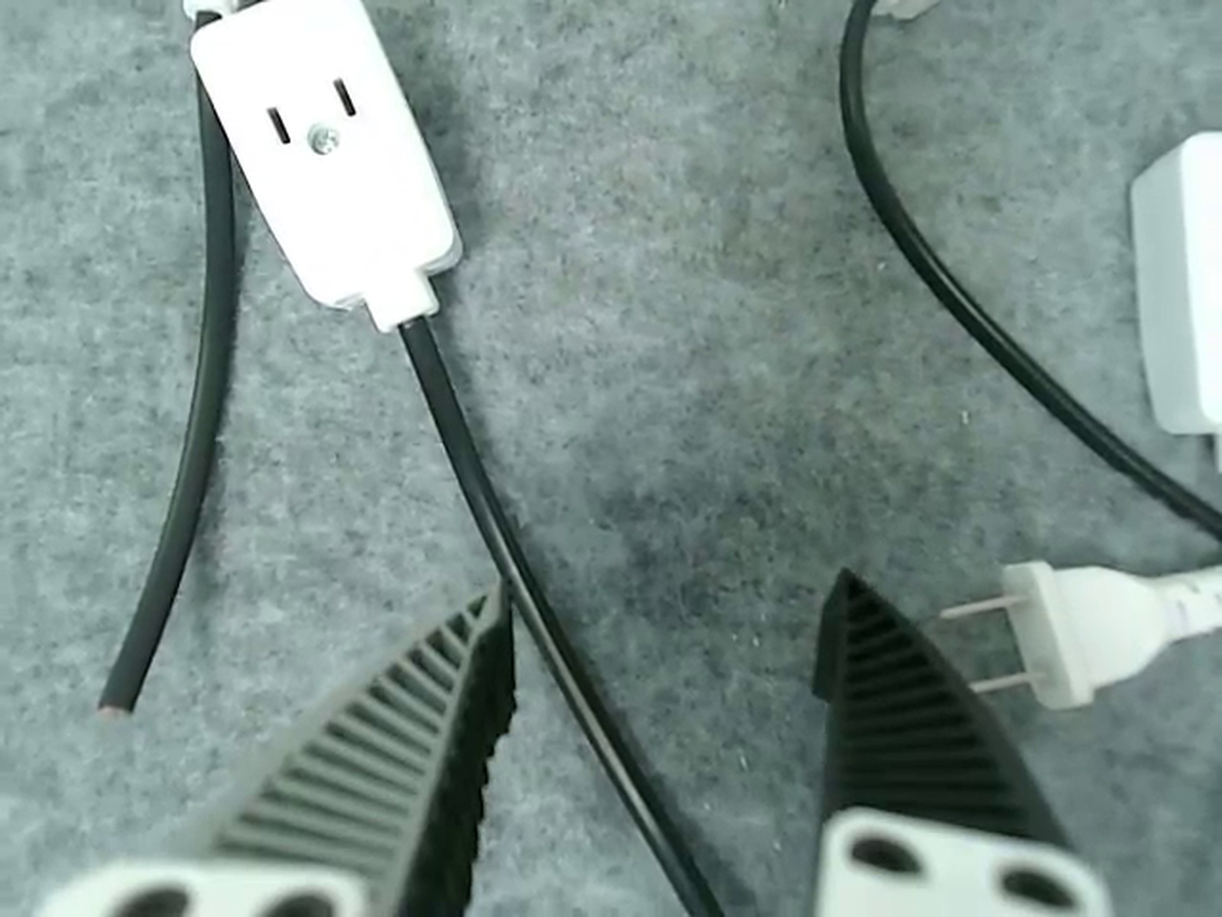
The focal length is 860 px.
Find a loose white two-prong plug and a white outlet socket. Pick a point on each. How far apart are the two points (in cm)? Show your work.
Loose white two-prong plug: pixel (1079, 633), depth ≈ 14.1 cm
White outlet socket: pixel (329, 159), depth ≈ 14.6 cm
Gap in the image plane ≈ 14.7 cm
Depth gap = 14.6 − 14.1 = 0.5 cm
Distance = √(gap in the image plane² + depth gap²) = √(14.7² + 0.5²) = 14.7 cm
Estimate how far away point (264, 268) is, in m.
0.167
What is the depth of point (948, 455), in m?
0.158
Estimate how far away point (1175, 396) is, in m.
0.150
